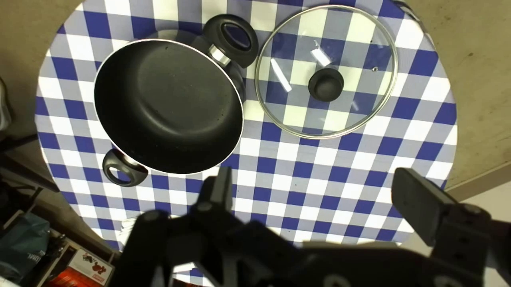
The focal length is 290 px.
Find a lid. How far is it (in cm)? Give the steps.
Position in the image: (327, 65)
Edge pixels: (270, 117), (382, 24)
Size in the image = √((382 - 270)² + (117 - 24)²) = 146 px
True size ≈ 24.8 cm
Distance from the camera = focal length × true size / size in the image = 290 × 24.8 / 146 = 49.3 cm
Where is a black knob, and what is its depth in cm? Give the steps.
Position in the image: (327, 81)
Edge pixels: (308, 84), (343, 84)
Size in the image = 343 - 308 = 35 px
True size ≈ 5.8 cm
Distance from the camera = focal length × true size / size in the image = 290 × 5.8 / 35 = 48.1 cm
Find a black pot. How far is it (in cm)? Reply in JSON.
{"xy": [169, 88], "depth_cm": 56.3}
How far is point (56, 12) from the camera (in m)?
1.235
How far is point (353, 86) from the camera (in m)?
0.533
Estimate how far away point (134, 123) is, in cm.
57.5
